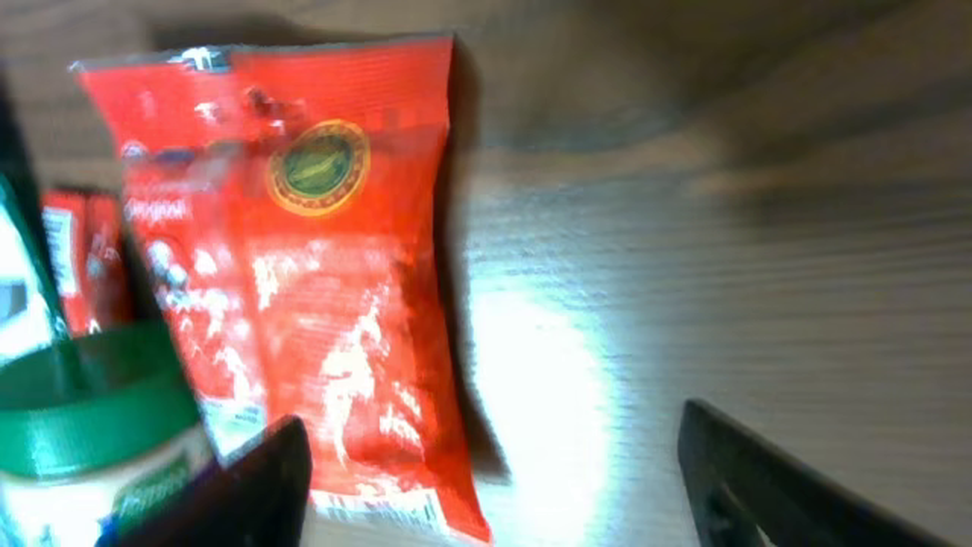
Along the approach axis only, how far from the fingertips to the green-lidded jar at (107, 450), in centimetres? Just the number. 4.2
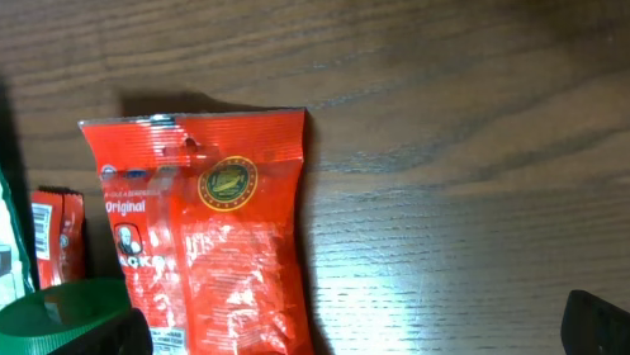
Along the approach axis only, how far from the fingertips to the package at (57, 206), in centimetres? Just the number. 14.2
